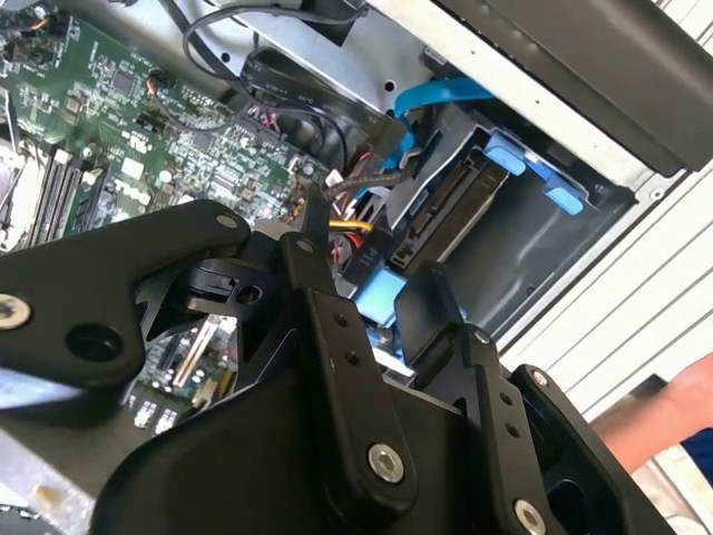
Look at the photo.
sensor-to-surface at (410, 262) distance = 20.3 centimetres
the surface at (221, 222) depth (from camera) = 10.8 centimetres
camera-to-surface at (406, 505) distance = 6.3 centimetres
